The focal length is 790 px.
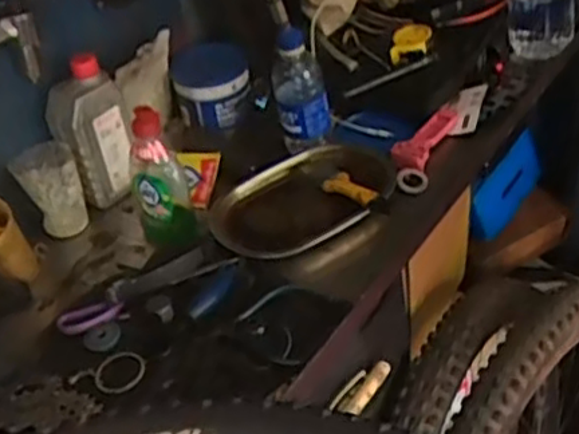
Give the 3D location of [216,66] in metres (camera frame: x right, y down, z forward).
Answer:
(-0.101, -0.209, 1.107)

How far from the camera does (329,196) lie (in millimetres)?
935

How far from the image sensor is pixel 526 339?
3.096 ft

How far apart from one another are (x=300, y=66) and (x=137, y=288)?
33.9 cm

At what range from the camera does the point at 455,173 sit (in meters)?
0.97

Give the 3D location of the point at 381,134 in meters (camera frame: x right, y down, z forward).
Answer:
(0.119, -0.107, 1.026)

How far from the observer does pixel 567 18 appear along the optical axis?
3.779 feet

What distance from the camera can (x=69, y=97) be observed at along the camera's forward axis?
0.92 meters

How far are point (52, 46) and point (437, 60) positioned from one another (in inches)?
19.31

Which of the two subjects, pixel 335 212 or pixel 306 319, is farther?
pixel 335 212

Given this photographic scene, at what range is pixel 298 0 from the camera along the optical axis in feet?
3.62

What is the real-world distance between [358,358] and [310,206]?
0.626 ft

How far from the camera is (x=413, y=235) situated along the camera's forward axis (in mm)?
894

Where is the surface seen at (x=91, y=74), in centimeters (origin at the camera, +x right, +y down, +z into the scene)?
(-22.6, -16.3, 91.8)

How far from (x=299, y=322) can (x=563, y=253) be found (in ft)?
2.82

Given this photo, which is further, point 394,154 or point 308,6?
point 308,6

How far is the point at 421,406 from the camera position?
912 millimetres

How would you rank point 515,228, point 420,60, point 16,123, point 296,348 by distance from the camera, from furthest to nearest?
point 515,228 > point 420,60 > point 16,123 > point 296,348

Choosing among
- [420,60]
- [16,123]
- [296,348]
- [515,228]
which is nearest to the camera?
[296,348]

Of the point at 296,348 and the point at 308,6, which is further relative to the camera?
the point at 308,6

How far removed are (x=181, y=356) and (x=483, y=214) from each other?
0.73 meters

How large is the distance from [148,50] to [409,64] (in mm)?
338

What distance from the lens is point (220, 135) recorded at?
1.11 metres
